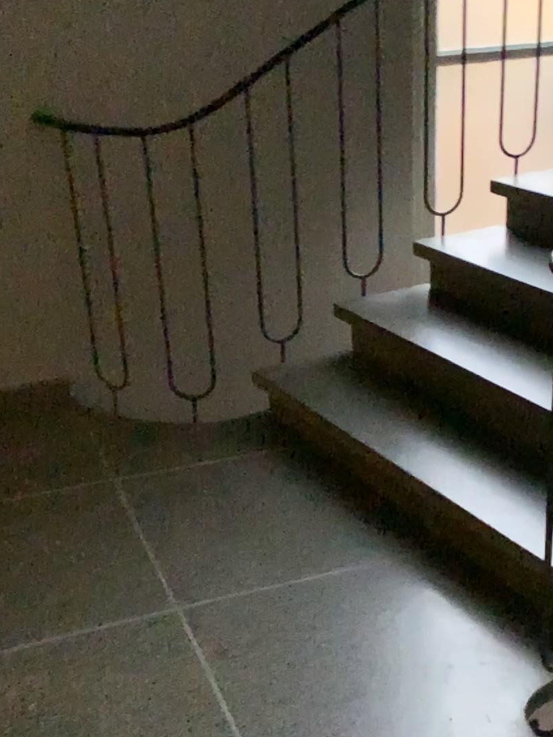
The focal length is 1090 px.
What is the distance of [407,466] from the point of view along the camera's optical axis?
8.86ft

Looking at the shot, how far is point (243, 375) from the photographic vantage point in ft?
11.7

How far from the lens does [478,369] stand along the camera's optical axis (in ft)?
9.52

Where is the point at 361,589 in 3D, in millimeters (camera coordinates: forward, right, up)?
(2498, 196, -517)

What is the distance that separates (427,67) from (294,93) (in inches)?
17.7

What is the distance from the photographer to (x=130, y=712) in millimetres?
2127

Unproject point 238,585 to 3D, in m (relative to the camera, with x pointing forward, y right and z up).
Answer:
(2.55, -0.09, -0.51)

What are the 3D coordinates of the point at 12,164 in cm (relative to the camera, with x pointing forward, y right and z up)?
(342, -81, 62)

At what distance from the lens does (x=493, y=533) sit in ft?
7.88

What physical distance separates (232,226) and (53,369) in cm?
77

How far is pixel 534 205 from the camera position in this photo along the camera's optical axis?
3.46 meters

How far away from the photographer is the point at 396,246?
12.5 feet

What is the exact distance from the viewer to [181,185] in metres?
3.62

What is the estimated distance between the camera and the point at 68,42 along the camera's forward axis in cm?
337
